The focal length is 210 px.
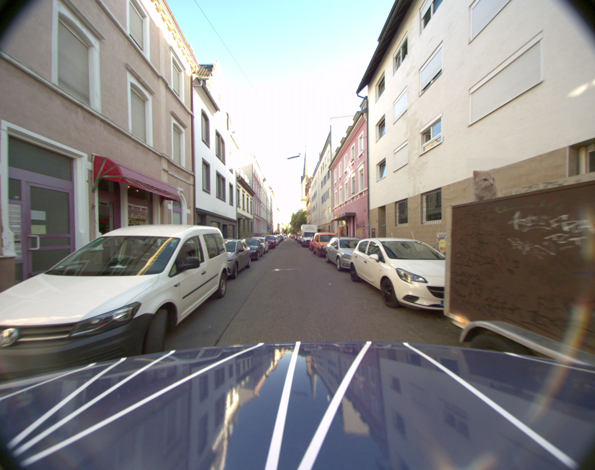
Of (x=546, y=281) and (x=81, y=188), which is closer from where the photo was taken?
(x=546, y=281)

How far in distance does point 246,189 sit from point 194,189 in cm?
1614

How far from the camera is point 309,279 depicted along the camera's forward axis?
788cm

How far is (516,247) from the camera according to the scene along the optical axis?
199 cm

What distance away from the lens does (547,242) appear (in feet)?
5.77

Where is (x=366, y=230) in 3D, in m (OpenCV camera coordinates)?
(5.35, -0.50, 16.38)

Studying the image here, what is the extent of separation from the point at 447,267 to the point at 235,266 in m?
6.88

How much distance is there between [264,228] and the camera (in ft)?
158

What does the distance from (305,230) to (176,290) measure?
2684cm

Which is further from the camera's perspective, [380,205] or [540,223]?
[380,205]

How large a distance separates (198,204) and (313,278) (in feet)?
30.9

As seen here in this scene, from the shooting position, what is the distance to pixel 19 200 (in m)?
4.63

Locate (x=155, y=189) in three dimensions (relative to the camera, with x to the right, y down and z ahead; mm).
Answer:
(-5323, -1757, 7752)

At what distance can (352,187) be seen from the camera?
2033 cm

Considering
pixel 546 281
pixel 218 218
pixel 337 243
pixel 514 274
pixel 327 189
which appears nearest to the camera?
pixel 546 281

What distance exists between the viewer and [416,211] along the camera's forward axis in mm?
10018

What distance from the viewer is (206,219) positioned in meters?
14.4

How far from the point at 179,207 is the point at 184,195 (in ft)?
2.40

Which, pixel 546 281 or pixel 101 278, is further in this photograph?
pixel 101 278

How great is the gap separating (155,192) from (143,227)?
6.52 feet

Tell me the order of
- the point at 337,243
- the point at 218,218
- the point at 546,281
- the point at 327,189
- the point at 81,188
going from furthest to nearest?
1. the point at 327,189
2. the point at 218,218
3. the point at 337,243
4. the point at 81,188
5. the point at 546,281

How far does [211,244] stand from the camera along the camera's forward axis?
4961mm

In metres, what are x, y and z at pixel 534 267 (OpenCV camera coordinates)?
(2.10, 0.27, 1.86)
